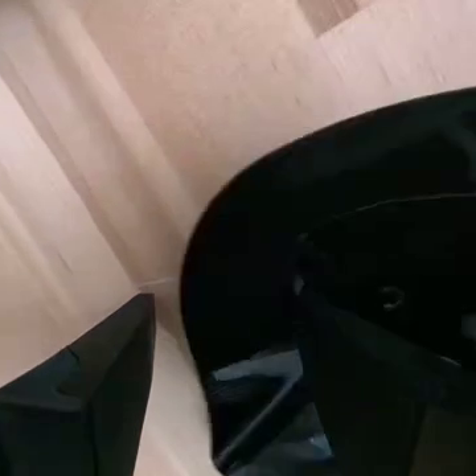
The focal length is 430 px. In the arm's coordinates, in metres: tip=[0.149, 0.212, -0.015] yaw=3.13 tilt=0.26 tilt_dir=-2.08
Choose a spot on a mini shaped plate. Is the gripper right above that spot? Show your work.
Mini shaped plate: pixel (398, 251)
Where the gripper would land: (229, 316)
Error right in the image ~ 0.037 m
Error up in the image ~ 0.018 m
Image right, in the arm's axes = (cos(yaw), sin(yaw)) = (cos(3.13), sin(3.13)) = (-1.000, 0.012)
Image up, in the arm's axes = (-sin(yaw), cos(yaw)) = (-0.012, -1.000)
Move = error right * image right + error up * image up = 0.037 * (-1.000, 0.012) + 0.018 * (-0.012, -1.000) = (-0.037, -0.018) m
Target = tip + move = (0.149, 0.212) + (-0.037, -0.018) = (0.112, 0.194) m
Distance to move = sqrt((-0.037)**2 + (-0.018)**2) = 0.041 m
Lined up (within 0.02 m)? 0.041 >= 0.02, so no
